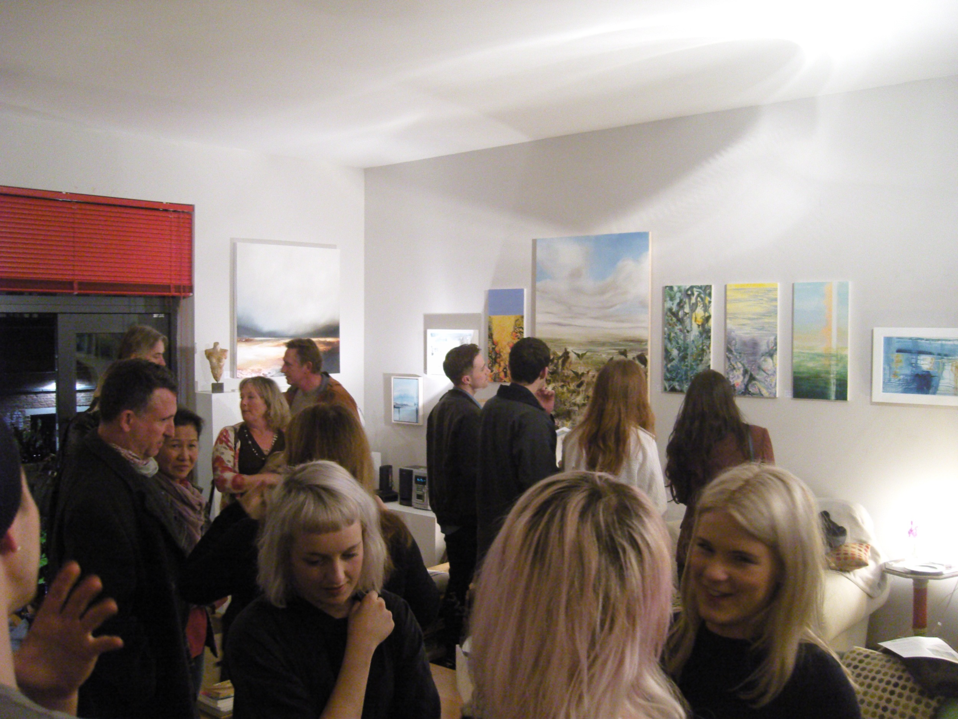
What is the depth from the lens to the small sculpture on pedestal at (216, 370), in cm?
583.0
